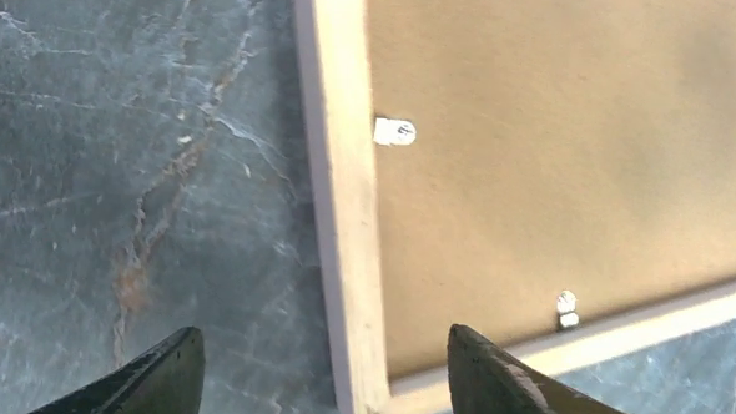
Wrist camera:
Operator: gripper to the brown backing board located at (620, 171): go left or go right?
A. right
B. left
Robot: A
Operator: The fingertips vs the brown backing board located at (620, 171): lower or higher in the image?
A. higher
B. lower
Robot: B
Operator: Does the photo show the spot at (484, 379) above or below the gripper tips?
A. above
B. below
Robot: B
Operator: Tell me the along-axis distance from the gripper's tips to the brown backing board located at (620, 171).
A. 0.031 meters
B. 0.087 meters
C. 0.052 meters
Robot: B
